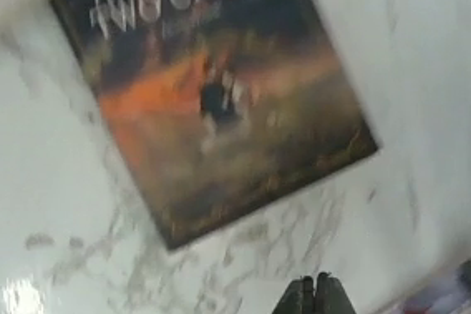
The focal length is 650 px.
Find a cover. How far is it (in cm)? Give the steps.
Pixel: (209, 62)
Edge pixels: (99, 105), (310, 3)
Apparent size = √((310 − 99)² + (105 − 3)²) = 234 px
Real size ≈ 14.1 cm
Depth = focal length × real size ÷ apparent size = 650 × 14.1 ÷ 234 = 39.2 cm
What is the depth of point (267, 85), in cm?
39.9
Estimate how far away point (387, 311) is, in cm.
44.1
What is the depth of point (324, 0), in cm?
43.6
